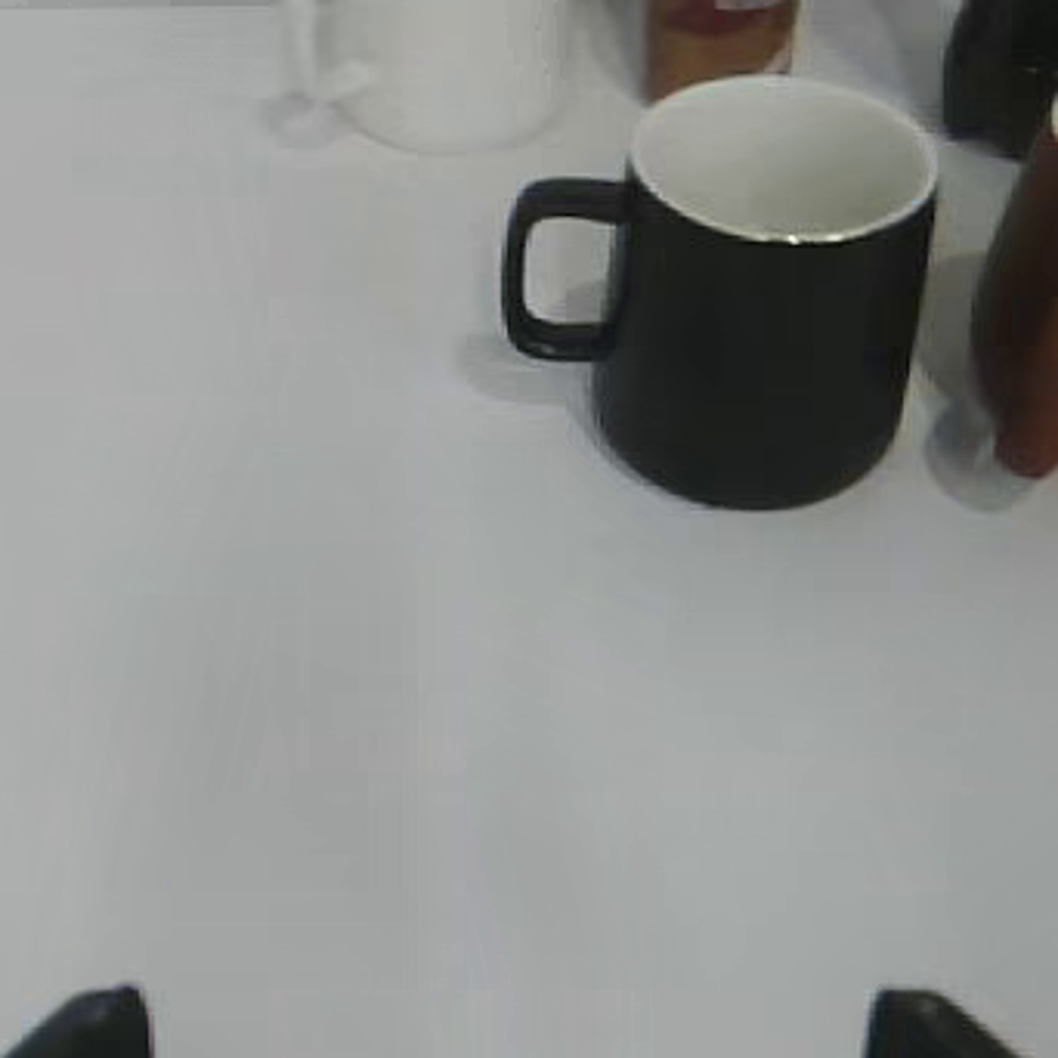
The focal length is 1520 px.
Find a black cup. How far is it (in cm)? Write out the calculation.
Pixel: (771, 208)
Edge pixels: (678, 493), (743, 77)
Apparent size = √((743 − 678)² + (493 − 77)²) = 421 px
Physical size ≈ 11.5 cm
Depth = focal length × physical size ÷ apparent size = 1520 × 11.5 ÷ 421 = 41.5 cm
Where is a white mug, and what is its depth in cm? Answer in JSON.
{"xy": [428, 75], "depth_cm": 53.6}
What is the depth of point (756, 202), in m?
0.437
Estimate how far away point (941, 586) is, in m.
0.405
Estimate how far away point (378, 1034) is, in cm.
31.6
